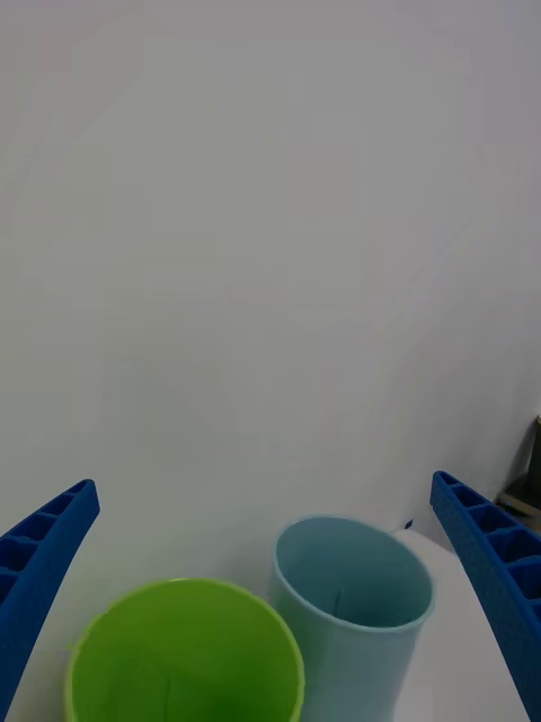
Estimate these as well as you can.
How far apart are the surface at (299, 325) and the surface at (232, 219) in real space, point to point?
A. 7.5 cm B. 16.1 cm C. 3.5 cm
B. 16.1 cm
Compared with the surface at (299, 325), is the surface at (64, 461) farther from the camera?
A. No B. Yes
A. No
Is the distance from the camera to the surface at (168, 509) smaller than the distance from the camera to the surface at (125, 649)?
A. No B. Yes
A. No
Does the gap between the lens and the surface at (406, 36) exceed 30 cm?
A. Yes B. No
A. Yes
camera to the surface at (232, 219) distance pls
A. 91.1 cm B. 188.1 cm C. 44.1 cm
C. 44.1 cm
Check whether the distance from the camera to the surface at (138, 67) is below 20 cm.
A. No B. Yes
A. No
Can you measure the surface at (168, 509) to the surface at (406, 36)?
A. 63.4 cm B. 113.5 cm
A. 63.4 cm
